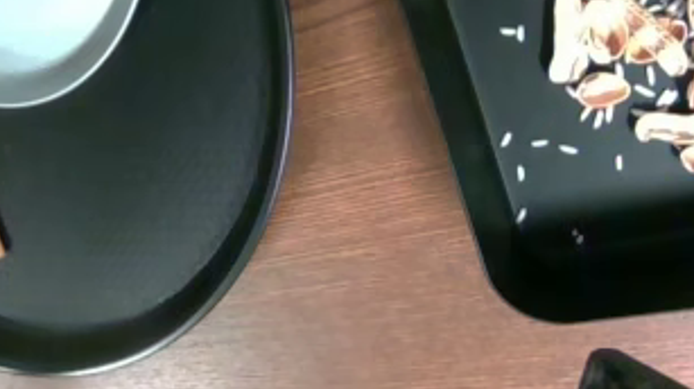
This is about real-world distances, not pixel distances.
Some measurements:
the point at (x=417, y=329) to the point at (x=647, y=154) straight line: 4.9 inches
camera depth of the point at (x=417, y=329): 13.8 inches
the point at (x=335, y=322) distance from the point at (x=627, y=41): 7.0 inches
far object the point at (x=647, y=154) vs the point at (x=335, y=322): the point at (x=335, y=322)
